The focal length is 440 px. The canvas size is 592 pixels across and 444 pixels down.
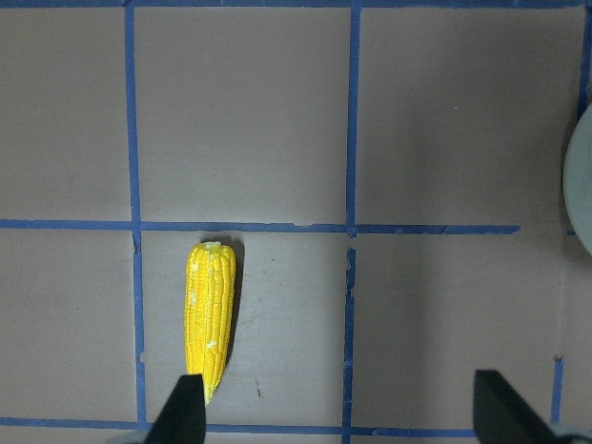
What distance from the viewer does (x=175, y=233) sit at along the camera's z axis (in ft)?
1.616

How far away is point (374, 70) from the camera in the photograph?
1.528 ft

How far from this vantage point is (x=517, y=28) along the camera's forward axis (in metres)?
0.457

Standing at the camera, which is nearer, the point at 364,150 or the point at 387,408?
the point at 364,150

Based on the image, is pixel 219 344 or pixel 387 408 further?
pixel 387 408

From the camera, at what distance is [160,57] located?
1.542ft

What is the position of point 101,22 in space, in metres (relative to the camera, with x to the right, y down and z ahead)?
(-0.204, -0.210, 0.467)

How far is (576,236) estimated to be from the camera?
48.0 cm

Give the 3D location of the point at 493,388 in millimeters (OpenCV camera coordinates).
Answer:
(59, 50, 130)

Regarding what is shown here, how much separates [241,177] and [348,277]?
0.162m

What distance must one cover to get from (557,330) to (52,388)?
583mm

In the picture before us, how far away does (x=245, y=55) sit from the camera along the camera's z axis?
1.534 ft

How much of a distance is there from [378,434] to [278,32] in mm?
463

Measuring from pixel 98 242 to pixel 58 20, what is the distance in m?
0.239

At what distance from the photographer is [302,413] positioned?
51.2cm

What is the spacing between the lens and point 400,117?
471mm

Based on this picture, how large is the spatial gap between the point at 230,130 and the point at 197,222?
10.7cm

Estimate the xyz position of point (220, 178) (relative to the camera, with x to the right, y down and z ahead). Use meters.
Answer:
(-0.082, -0.047, 0.484)

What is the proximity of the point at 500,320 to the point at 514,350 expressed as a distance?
0.039 m

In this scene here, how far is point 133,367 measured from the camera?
51.2cm
